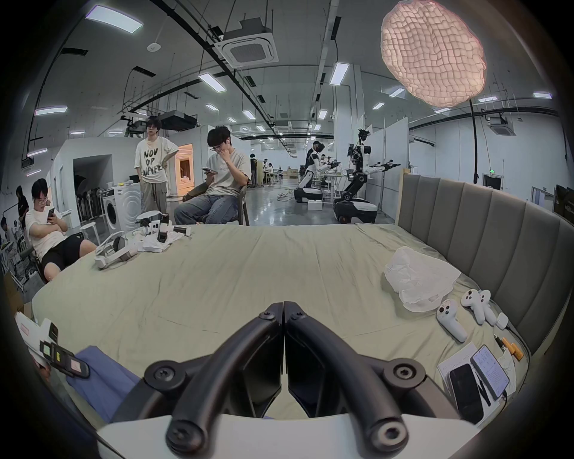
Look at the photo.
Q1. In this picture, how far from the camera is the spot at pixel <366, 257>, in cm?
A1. I'd say 63.4 cm.

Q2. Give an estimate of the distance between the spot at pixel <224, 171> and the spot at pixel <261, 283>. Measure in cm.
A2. About 132.3 cm, straight-line.

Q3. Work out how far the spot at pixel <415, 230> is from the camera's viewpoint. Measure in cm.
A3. Maybe 78.5 cm.

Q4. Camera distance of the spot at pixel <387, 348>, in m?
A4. 0.259 m.

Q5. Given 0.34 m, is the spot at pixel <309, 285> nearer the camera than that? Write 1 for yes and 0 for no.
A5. 0

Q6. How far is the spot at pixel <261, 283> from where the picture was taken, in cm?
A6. It's about 50.1 cm away.

